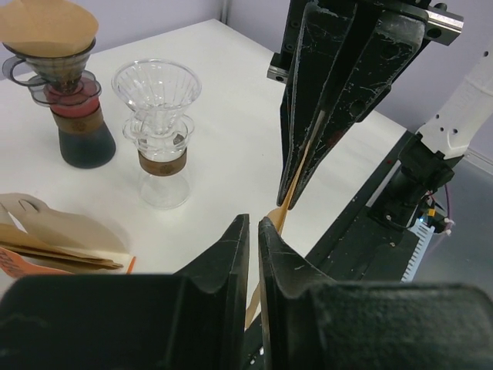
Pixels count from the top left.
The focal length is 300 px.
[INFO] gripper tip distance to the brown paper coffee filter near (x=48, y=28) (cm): 40
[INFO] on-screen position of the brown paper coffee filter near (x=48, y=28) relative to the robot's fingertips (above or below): above
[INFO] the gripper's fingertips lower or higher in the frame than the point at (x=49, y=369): higher
